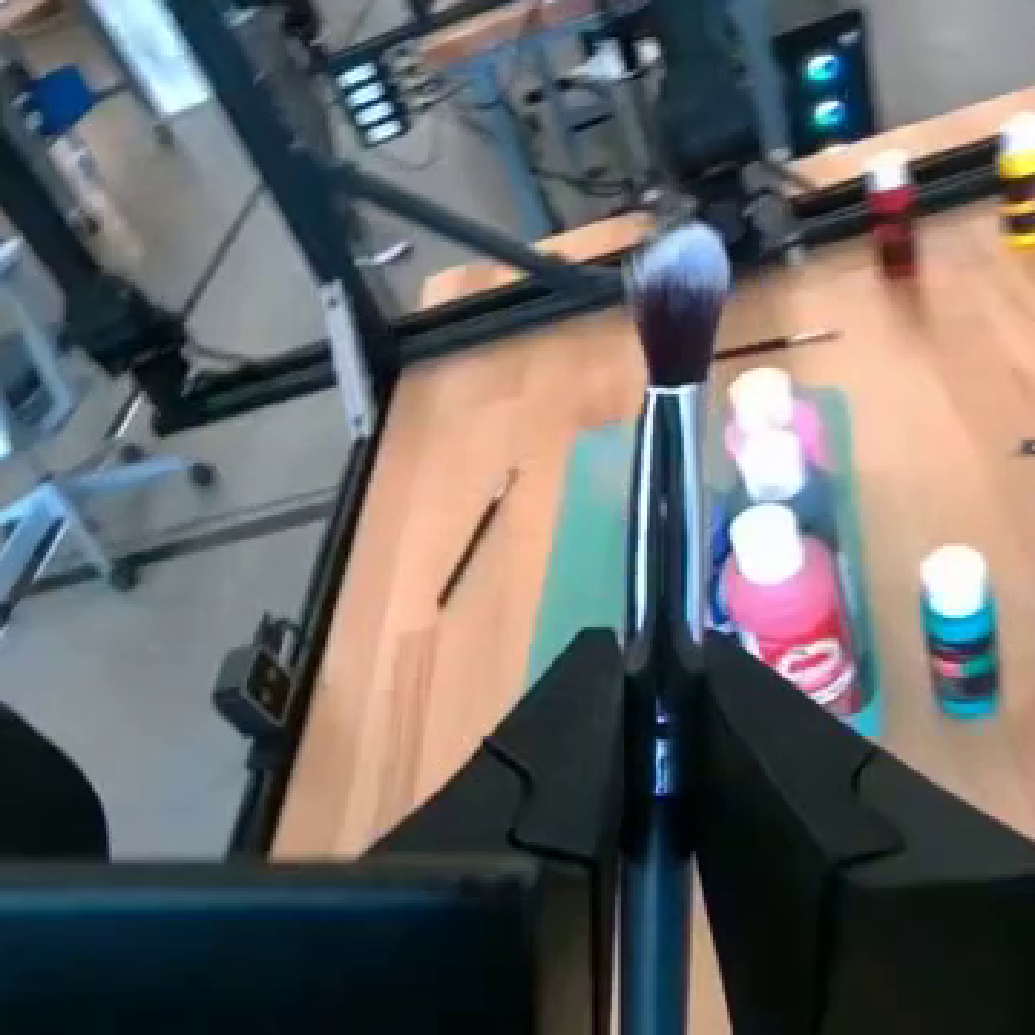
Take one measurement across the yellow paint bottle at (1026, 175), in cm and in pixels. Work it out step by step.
Real size ≈ 10.0 cm
Edge pixels: (1026, 113), (1026, 245)
Size in the image = 245 − 113 = 132 px
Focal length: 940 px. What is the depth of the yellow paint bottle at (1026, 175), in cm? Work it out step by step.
Depth = focal length × real size / size in the image = 940 × 10.0 / 132 = 71.2 cm
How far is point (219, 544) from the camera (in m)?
2.40
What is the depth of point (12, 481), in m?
3.05
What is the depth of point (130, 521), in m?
2.65
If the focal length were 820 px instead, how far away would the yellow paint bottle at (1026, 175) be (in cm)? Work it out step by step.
Depth = focal length × real size / size in the image = 820 × 10.0 / 132 = 62.1 cm
